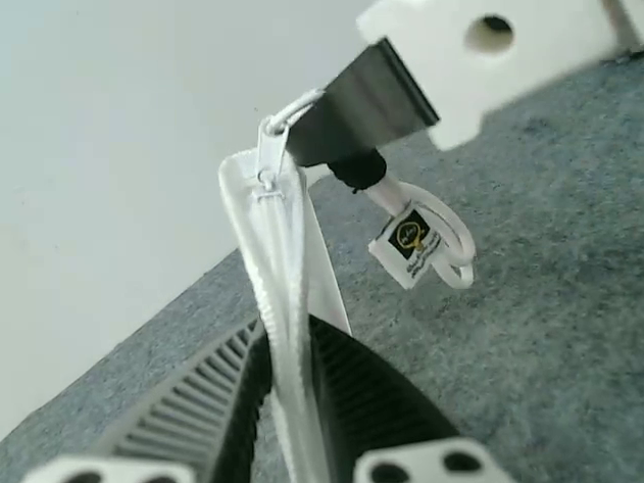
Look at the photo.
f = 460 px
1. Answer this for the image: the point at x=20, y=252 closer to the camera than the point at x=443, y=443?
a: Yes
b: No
b
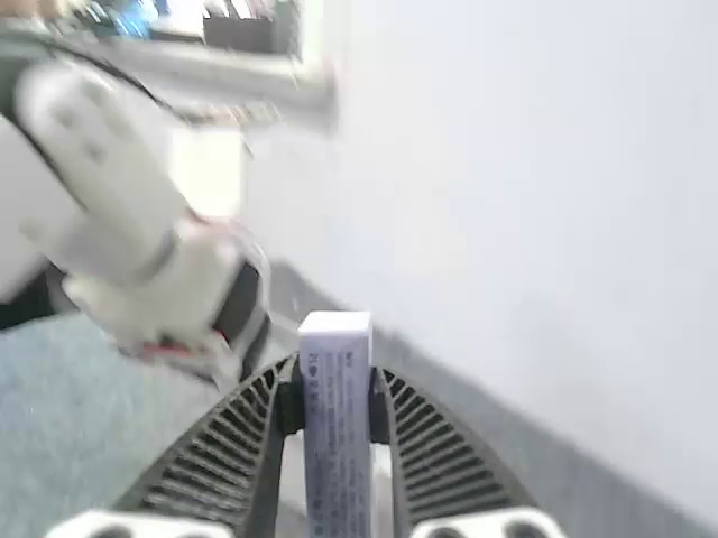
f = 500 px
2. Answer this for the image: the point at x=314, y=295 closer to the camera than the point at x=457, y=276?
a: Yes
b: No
b
